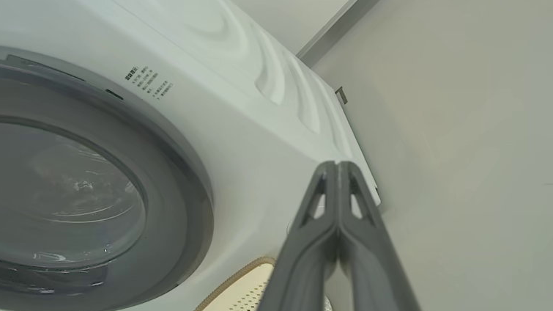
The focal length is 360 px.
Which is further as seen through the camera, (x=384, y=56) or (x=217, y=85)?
(x=384, y=56)

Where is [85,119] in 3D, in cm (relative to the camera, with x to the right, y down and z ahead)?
(-21.5, -4.1, 43.7)

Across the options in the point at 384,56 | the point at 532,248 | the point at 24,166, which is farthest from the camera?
the point at 384,56

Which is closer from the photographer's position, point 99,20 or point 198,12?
point 99,20

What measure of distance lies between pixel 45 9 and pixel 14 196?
30.7cm

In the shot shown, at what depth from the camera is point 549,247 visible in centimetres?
39.1

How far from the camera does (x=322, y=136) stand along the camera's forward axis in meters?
0.638

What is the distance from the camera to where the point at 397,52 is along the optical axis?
0.888 m

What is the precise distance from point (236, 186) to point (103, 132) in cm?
18.7

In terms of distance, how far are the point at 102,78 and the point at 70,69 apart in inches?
1.31

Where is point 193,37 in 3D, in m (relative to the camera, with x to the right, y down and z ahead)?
(-0.116, -0.166, 0.531)

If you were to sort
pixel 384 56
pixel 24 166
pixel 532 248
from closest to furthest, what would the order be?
pixel 532 248 < pixel 24 166 < pixel 384 56

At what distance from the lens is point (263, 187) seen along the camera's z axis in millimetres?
552

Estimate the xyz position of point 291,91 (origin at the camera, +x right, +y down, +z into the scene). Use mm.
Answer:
(28, -124, 701)

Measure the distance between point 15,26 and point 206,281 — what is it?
1.554 ft

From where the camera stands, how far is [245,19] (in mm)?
824

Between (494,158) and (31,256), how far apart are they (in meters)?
0.752

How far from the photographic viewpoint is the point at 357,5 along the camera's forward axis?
1230 mm

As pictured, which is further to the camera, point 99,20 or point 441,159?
point 441,159

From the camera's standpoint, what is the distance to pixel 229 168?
0.524 meters

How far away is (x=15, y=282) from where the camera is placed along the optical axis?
2.000 feet

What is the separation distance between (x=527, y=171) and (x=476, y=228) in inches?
4.26

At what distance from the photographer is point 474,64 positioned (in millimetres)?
654
